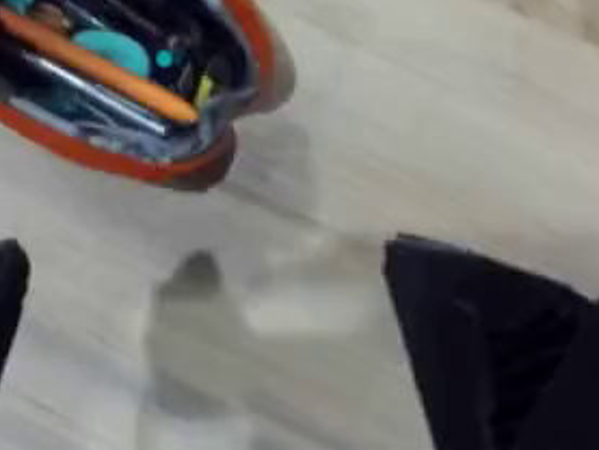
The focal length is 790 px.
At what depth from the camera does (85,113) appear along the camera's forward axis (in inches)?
13.63

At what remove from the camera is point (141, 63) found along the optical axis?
341 millimetres

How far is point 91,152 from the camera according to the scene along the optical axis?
1.003 ft

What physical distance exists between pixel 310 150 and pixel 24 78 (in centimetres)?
14.0

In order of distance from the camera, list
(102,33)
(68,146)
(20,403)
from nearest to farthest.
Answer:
(68,146) → (102,33) → (20,403)

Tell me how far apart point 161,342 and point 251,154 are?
0.103 m

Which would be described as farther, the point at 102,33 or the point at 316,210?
the point at 316,210

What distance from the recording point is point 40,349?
385 millimetres

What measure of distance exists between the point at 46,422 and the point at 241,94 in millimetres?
190

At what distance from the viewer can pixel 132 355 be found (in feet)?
1.261

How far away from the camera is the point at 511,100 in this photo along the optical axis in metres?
0.386

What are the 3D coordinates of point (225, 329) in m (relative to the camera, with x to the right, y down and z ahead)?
(-0.036, 0.051, 0.385)

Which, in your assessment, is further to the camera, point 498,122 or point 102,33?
point 498,122

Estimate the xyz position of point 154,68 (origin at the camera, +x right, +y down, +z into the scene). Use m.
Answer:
(-0.065, -0.071, 0.350)

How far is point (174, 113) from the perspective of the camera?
0.333 m

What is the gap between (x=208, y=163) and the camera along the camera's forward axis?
38.6 centimetres

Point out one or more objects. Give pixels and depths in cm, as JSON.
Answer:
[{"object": "orange pen", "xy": [94, 68], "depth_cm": 33.8}, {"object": "bag", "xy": [63, 7], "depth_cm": 35.3}]

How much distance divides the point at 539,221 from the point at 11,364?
264 mm
